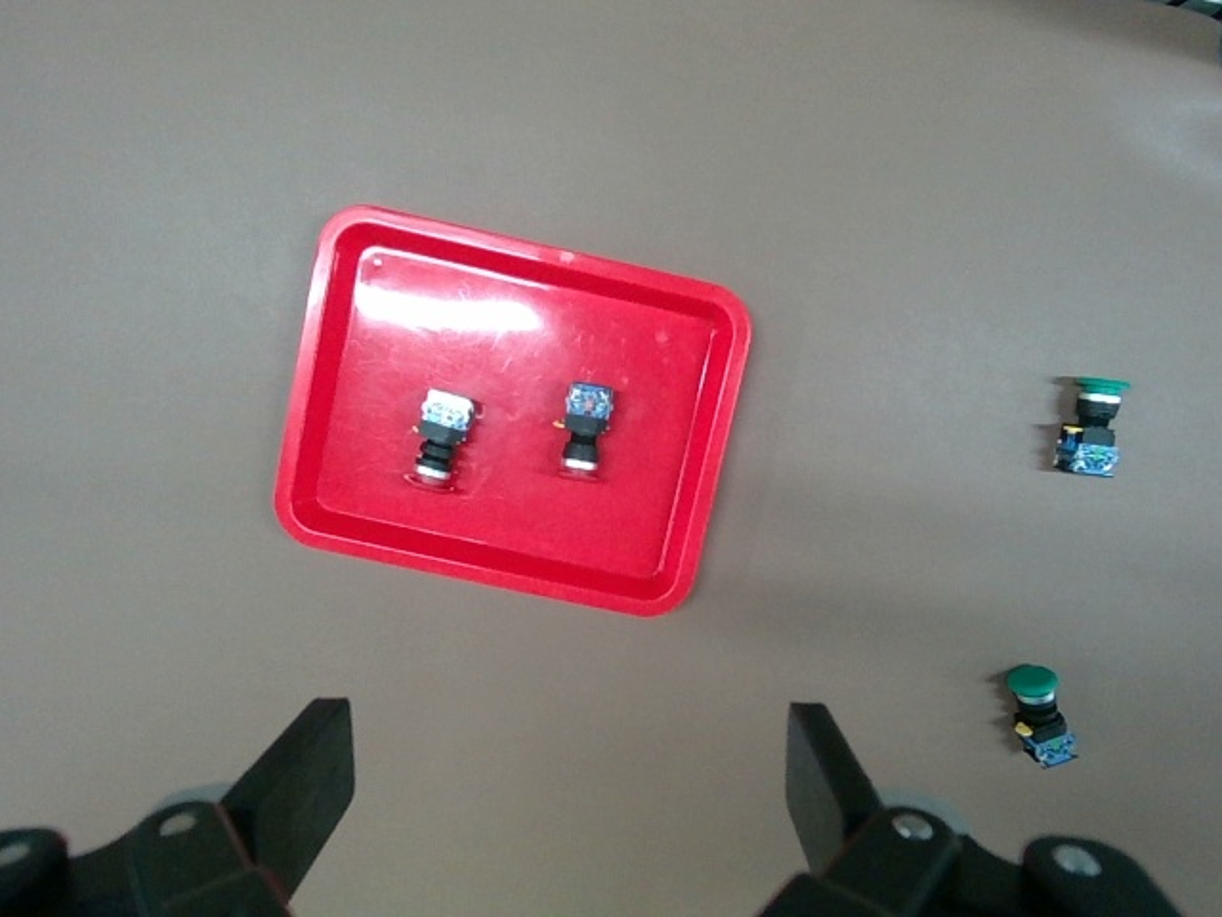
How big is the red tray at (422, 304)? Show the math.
True size ~ 33.4 cm
Edges: (296, 367), (722, 458)
Size in the image = sqrt((722 - 296)**2 + (458 - 367)**2) = 436 px
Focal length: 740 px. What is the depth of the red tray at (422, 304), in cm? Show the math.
Distance from the camera = focal length * true size / size in the image = 740 * 33.4 / 436 = 56.7 cm
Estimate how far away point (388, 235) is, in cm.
56.4
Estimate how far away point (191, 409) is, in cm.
58.9
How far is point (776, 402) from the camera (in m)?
0.605
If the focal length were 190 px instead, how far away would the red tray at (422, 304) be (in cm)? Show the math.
Distance from the camera = focal length * true size / size in the image = 190 * 33.4 / 436 = 14.6 cm
